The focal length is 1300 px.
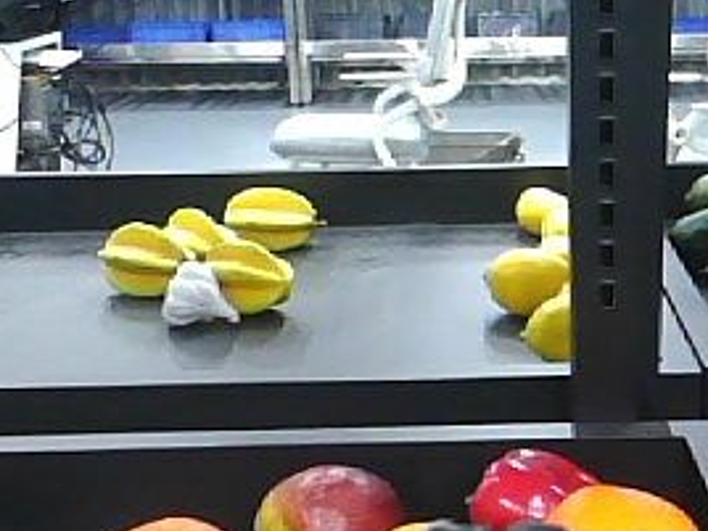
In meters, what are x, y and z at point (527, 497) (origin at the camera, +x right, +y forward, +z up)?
(0.094, 0.698, -0.125)

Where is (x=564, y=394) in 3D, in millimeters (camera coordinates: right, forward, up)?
(138, 847, -85)

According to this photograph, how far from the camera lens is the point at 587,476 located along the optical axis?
2.353 feet

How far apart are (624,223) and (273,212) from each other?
0.719 meters

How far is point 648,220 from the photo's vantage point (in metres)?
0.754

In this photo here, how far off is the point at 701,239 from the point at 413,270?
293 millimetres

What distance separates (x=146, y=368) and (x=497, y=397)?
14.00 inches

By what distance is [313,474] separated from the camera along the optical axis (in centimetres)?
70.7

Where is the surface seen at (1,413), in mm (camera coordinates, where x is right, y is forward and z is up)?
(-226, 889, -97)

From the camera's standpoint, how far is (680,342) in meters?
0.895

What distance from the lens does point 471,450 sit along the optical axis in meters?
0.756

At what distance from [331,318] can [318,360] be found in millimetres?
112

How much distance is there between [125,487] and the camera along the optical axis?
781mm

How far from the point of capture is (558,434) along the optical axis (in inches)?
29.81

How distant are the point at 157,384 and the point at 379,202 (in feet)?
2.247

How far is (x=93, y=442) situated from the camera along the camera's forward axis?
78.6 cm

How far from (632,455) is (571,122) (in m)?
0.196

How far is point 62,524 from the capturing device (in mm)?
792
